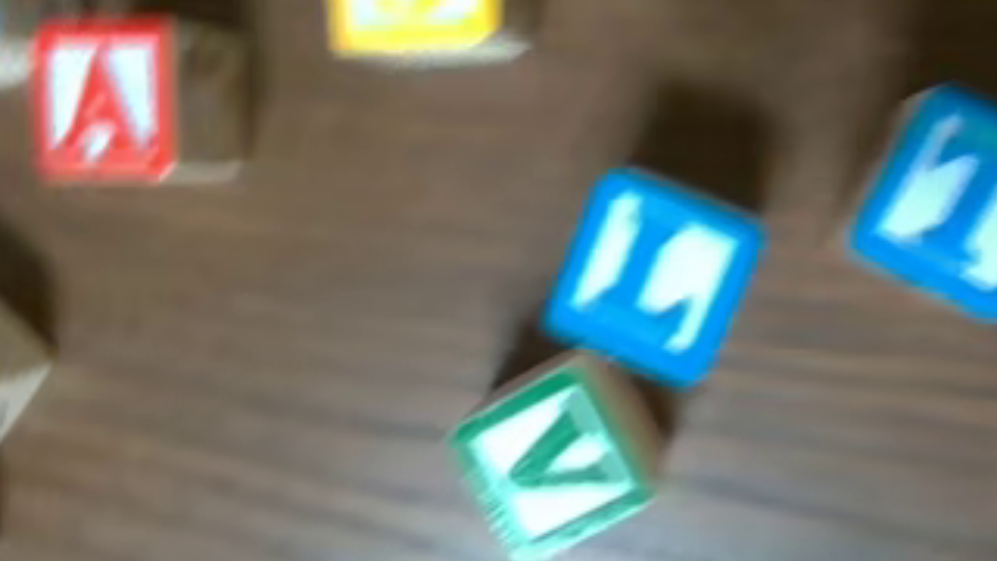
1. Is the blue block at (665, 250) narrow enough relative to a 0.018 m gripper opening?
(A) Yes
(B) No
B
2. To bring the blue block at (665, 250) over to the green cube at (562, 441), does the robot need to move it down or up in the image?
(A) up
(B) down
B
